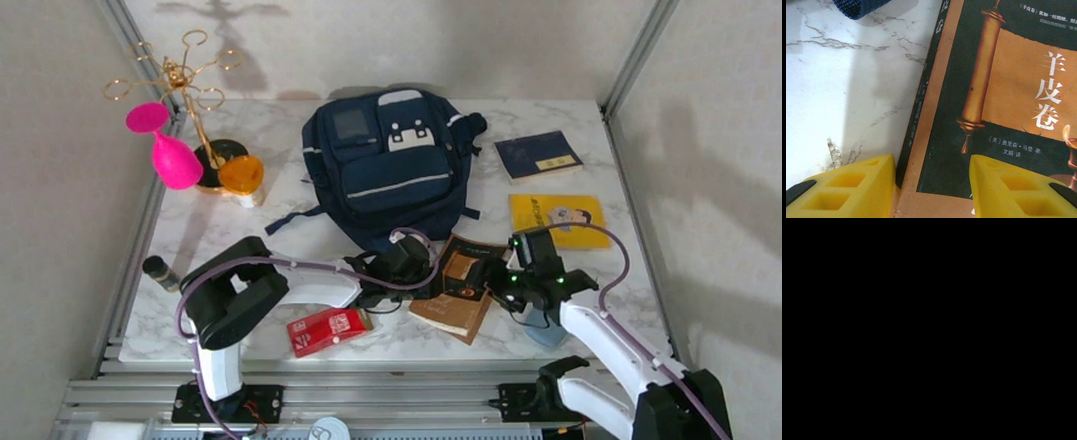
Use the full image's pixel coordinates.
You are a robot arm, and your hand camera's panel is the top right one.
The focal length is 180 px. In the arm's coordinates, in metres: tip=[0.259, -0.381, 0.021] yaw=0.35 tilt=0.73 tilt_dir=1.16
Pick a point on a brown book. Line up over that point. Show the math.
Brown book: at (990, 91)
Spot straight below the gripper: (932, 163)
Offset right in the image ≈ 0.030 m
Offset up in the image ≈ 0.039 m
Image right, in the arm's axes = (cos(yaw), sin(yaw)) = (cos(0.35), sin(0.35)) = (0.939, 0.343)
Image up, in the arm's axes = (-sin(yaw), cos(yaw)) = (-0.343, 0.939)
Move = offset right × image right + offset up × image up = 0.030 × (0.939, 0.343) + 0.039 × (-0.343, 0.939) = (0.015, 0.047) m
Target = tip + move = (0.259, -0.381) + (0.015, 0.047) = (0.274, -0.334) m
Length of the move = √(0.015² + 0.047²) = 0.049 m
Lined up before the move (within 0.02 m)? 0.049 ≥ 0.02, so no
